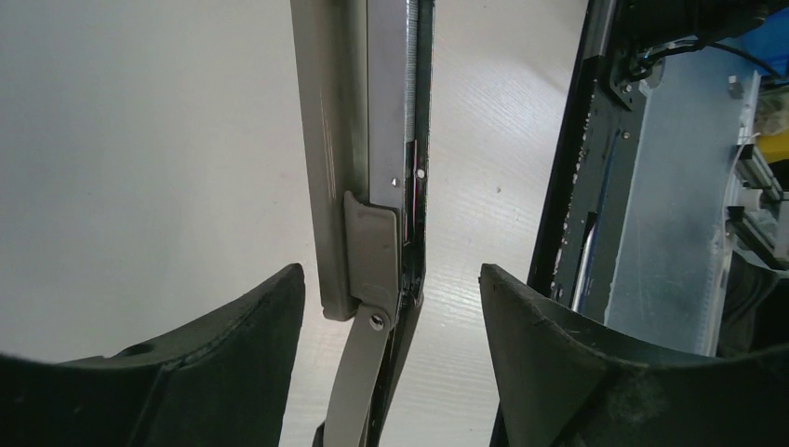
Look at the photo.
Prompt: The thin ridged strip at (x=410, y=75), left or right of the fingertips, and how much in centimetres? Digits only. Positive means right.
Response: 0.6

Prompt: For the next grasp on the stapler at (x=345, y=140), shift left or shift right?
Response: left

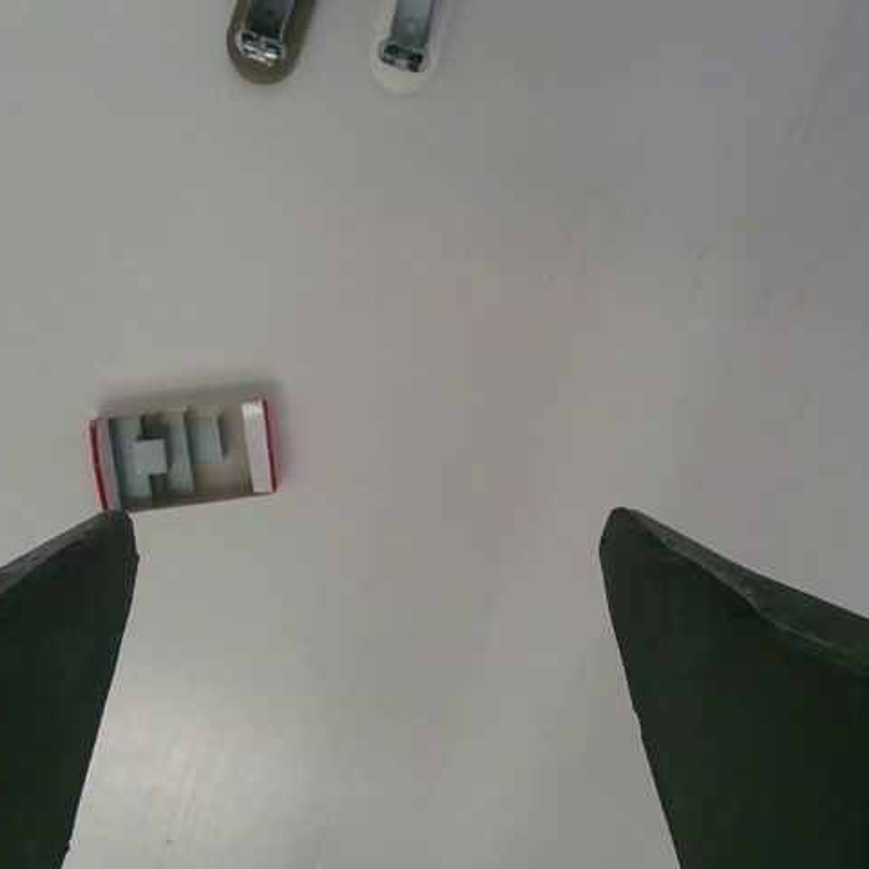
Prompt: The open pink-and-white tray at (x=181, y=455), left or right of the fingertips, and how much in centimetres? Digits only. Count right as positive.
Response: -7.3

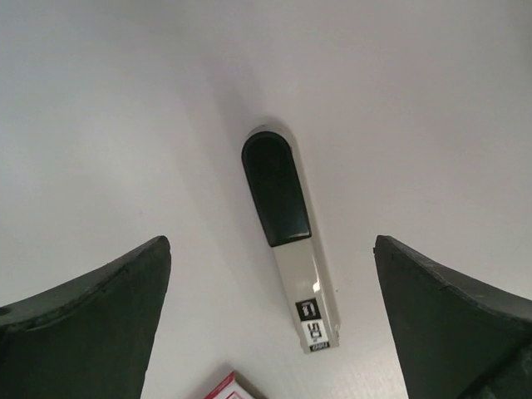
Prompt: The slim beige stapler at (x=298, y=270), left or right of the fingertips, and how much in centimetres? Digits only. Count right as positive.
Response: 1.4

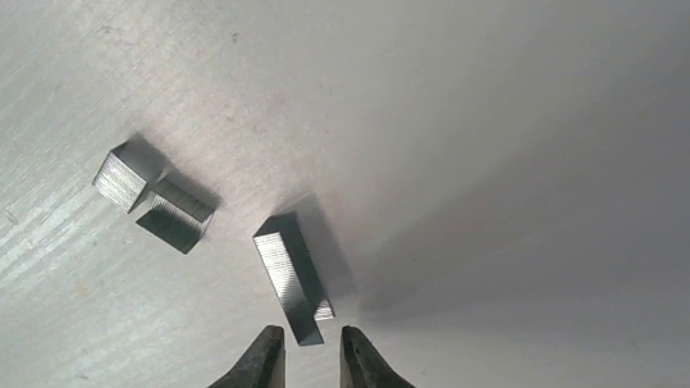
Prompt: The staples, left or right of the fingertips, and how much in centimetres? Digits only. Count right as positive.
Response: -0.5

